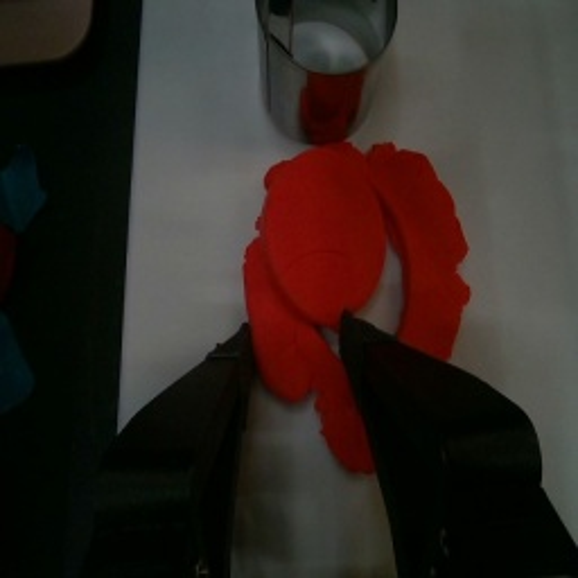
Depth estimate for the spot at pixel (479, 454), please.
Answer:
About 71 millimeters
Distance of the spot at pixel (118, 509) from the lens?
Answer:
About 69 millimeters
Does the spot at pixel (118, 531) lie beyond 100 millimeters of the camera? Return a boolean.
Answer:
False
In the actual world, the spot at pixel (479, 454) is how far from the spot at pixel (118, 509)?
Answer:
About 72 millimeters
